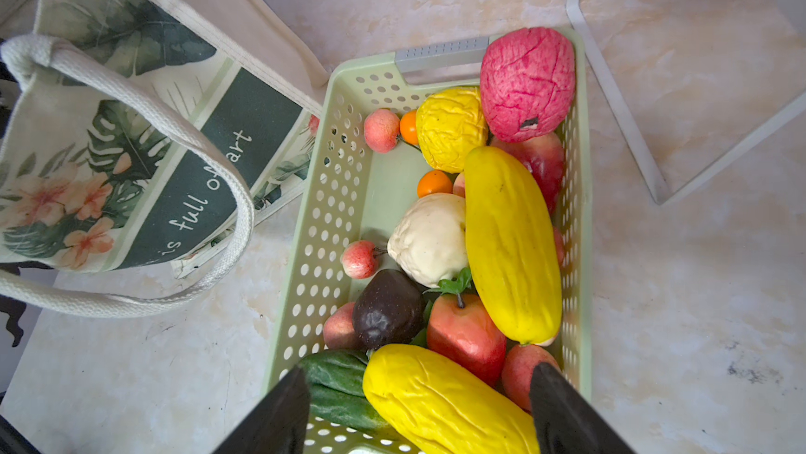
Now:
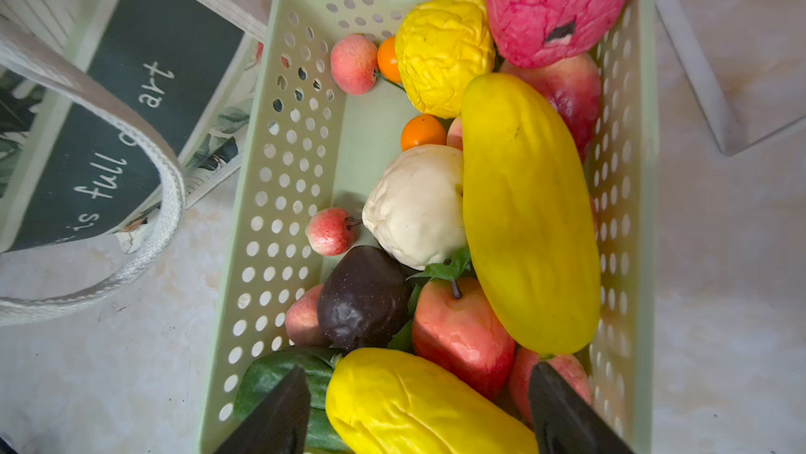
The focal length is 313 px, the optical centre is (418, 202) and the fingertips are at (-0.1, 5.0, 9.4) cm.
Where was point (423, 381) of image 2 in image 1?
[437, 364]
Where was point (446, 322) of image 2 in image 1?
[453, 324]
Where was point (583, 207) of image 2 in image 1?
[547, 238]
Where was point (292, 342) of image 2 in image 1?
[327, 347]
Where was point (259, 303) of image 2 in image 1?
[306, 313]
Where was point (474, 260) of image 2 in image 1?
[473, 277]
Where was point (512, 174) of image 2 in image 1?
[498, 215]
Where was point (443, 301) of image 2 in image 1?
[451, 309]
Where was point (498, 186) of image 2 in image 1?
[489, 223]
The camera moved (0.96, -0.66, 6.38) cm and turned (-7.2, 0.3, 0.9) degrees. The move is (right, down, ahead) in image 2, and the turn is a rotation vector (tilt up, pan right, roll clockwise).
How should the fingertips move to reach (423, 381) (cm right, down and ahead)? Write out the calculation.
In image 1: (437, 364)
Lens distortion: small
Corrected for the turn = (437, 364) rotated by (7.2, -0.3, -0.9) degrees = (436, 317)
Shift in y = 317 - 381 = -64 px
Pixels from centre = 317 - 202 = 115 px
Depth = (focal length * move down - pixels from centre * move ahead) / shift = (313 * (-0.66) - 115 * 6.38) / (-64) = (-206.58 - 733.7) / (-64) = -940.28 / (-64) = 14.7 cm
Right of the camera ~ 0.2 cm
Down from the camera ~ 7.9 cm
Offset = (right, down, depth) - fingertips = (0.2, 7.9, 14.7) - (-0.1, 5.0, 9.4) = (0.3, 2.9, 5.3) cm
Between the fingers? no
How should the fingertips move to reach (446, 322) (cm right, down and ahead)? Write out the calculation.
In image 1: (453, 324)
Lens distortion: small
Corrected for the turn = (453, 324) rotated by (7.2, -0.3, -0.9) degrees = (452, 280)
Shift in y = 280 - 322 = -42 px
Pixels from centre = 280 - 202 = 78 px
Depth = (focal length * move down - pixels from centre * move ahead) / shift = (313 * (-0.66) - 78 * 6.38) / (-42) = (-206.58 - 497.64) / (-42) = -704.22 / (-42) = 16.8 cm
Right of the camera ~ 1.5 cm
Down from the camera ~ 6.0 cm
Offset = (right, down, depth) - fingertips = (1.5, 6.0, 16.8) - (-0.1, 5.0, 9.4) = (1.6, 1.0, 7.4) cm
Between the fingers? no
